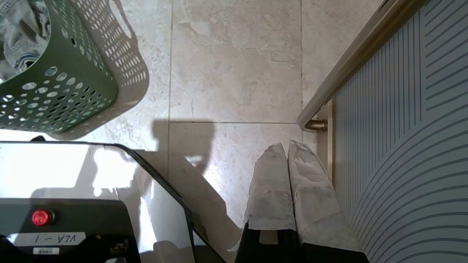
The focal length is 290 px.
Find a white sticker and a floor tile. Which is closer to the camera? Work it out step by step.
White sticker: at (44, 238), depth ≈ 46.1 cm
Floor tile: at (237, 35), depth ≈ 74.0 cm
Comparison: 46.1 < 74.0
Answer: white sticker
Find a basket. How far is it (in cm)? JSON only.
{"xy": [62, 91], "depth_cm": 51.9}
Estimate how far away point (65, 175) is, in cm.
46.3
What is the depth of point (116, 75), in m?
0.725
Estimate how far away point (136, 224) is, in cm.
46.7
